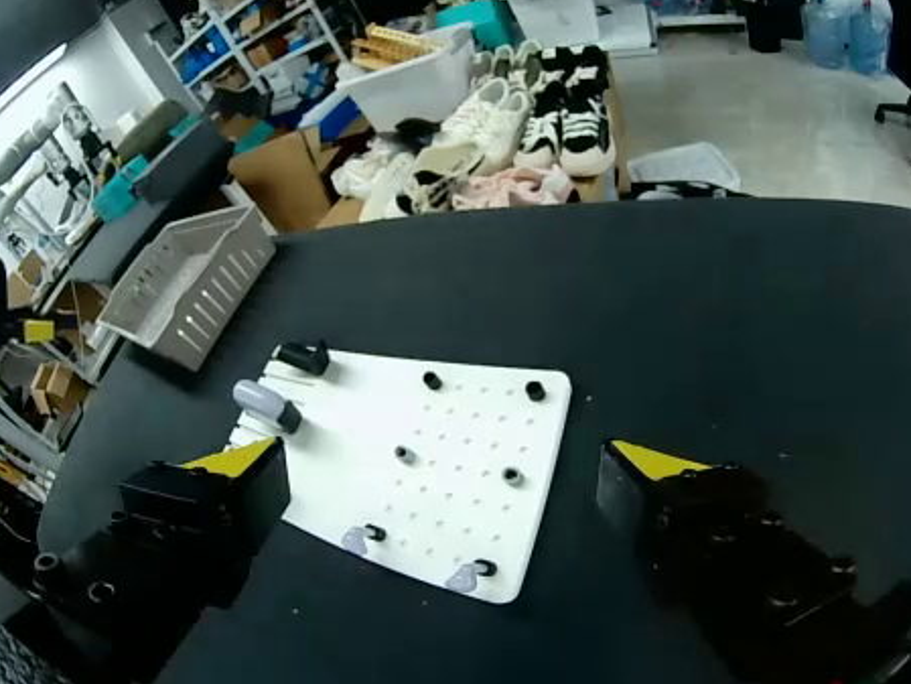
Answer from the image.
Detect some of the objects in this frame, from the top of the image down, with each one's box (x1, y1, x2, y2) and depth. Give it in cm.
- white plastic bin: [337, 22, 475, 132], 112.8 cm
- cardboard box: [248, 37, 286, 69], 324.9 cm
- black sneaker: [558, 77, 615, 179], 77.8 cm
- black sneaker: [513, 79, 568, 170], 84.9 cm
- cardboard box: [229, 128, 331, 231], 157.9 cm
- white sneaker: [386, 142, 483, 219], 83.8 cm
- cardboard box: [317, 197, 363, 229], 108.7 cm
- grey plastic basket: [99, 209, 274, 371], 65.9 cm
- white pegboard: [260, 351, 570, 603], 27.2 cm

